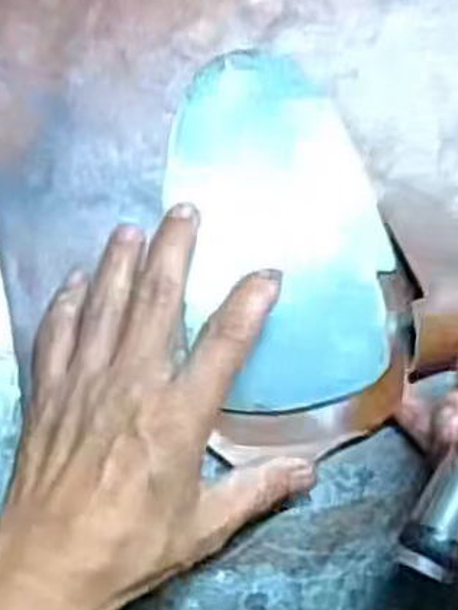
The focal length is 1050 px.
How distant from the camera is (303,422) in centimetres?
45.6

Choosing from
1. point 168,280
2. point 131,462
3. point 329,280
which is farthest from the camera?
point 329,280

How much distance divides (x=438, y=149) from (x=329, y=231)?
0.06 m

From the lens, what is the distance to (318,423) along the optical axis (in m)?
0.46

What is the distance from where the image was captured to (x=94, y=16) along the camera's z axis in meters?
0.48

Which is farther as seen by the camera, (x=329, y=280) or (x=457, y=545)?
(x=329, y=280)

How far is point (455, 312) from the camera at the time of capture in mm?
463

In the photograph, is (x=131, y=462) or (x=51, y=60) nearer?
(x=131, y=462)

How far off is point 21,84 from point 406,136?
6.69 inches

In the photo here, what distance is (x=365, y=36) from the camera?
1.604 feet

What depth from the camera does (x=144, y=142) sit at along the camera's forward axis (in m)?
0.47

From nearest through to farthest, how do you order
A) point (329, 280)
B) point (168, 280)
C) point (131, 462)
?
1. point (131, 462)
2. point (168, 280)
3. point (329, 280)

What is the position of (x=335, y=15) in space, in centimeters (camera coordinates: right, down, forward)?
(4.6, -12.6, 49.0)

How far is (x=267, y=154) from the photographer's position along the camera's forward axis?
48.0 cm

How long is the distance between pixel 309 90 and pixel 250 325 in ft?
0.41

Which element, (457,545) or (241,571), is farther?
(241,571)

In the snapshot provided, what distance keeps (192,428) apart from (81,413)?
4.2 cm

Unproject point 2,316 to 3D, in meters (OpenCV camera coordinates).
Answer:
(-0.097, 0.005, 0.453)

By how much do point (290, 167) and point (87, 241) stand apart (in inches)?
3.77

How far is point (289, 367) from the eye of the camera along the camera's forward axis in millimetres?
461

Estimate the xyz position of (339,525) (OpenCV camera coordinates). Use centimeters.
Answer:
(4.9, 9.7, 45.6)

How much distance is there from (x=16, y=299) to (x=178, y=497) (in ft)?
0.41

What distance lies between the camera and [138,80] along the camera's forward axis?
1.558ft
